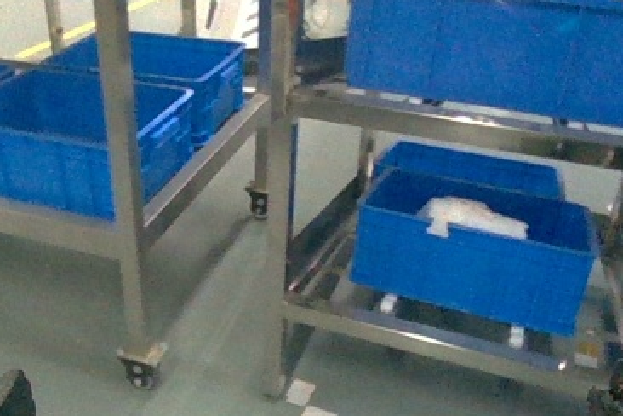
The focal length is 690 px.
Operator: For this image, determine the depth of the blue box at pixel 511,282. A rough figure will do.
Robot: approximately 123 centimeters
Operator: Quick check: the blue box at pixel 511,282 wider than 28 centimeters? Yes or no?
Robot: yes
